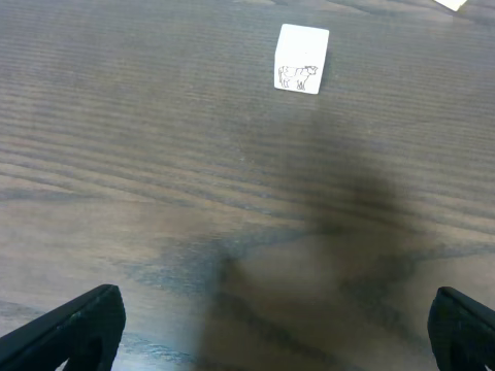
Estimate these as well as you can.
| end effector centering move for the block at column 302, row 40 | right 19 millimetres, up 62 millimetres |
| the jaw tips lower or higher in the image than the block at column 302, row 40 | lower |
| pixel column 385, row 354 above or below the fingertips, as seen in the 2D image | below |
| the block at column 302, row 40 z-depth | 210 millimetres |
